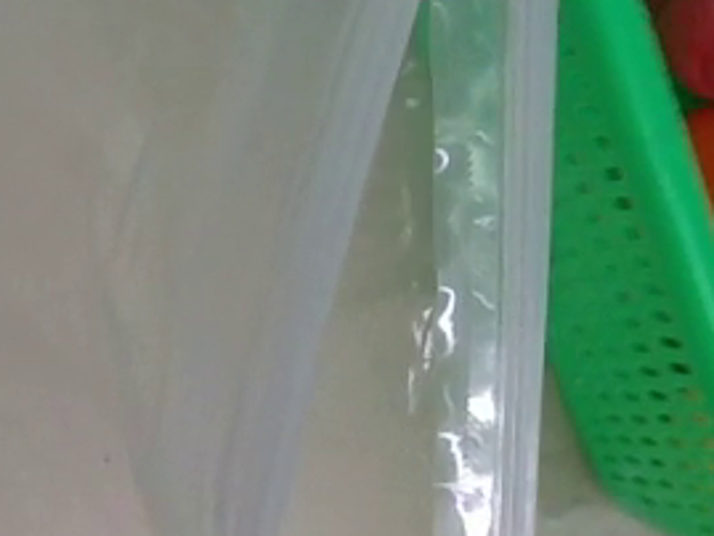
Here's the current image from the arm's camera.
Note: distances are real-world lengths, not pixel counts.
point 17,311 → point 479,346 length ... 131 millimetres
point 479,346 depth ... 300 millimetres
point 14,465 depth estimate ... 233 millimetres
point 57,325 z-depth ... 239 millimetres
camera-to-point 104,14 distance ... 246 millimetres
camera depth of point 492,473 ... 306 millimetres
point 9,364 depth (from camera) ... 233 millimetres
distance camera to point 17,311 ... 234 millimetres
